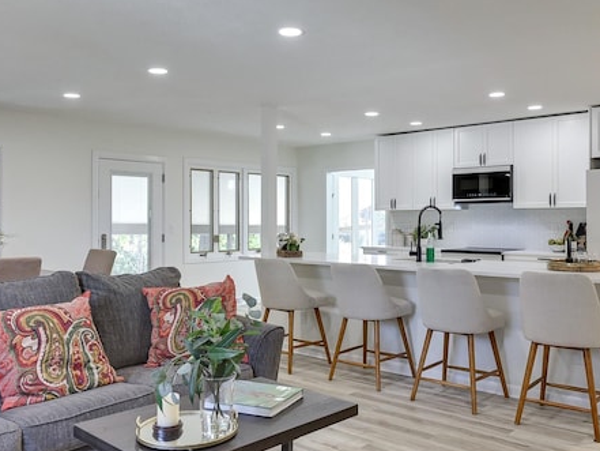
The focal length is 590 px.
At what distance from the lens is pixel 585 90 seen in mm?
5127

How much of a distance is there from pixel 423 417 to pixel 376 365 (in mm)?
669

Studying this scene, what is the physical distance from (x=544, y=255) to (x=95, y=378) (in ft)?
16.4

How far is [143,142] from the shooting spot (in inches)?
292

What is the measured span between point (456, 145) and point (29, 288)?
5.43 metres

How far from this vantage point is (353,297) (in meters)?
4.34

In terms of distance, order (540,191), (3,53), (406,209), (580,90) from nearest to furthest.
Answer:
(3,53)
(580,90)
(540,191)
(406,209)

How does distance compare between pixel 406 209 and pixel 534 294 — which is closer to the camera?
pixel 534 294

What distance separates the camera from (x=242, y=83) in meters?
5.04

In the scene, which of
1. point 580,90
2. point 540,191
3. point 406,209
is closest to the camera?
point 580,90

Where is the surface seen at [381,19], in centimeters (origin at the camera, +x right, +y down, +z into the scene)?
(47, -118, 341)

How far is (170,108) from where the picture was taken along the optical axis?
6.20 m

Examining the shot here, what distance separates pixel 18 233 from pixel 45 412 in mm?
4443

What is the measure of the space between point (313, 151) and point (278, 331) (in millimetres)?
6027

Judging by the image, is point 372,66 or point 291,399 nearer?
point 291,399

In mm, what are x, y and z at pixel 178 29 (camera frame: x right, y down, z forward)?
(-727, -1180, 3647)

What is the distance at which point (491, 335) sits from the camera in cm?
388

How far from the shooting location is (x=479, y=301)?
3.66 metres

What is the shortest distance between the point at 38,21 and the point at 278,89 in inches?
84.2

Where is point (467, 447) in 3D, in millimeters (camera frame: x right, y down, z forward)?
(902, 1196, 3128)

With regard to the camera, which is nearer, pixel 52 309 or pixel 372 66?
pixel 52 309

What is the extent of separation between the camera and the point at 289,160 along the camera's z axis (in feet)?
30.2

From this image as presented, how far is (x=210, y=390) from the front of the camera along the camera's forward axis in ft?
6.38
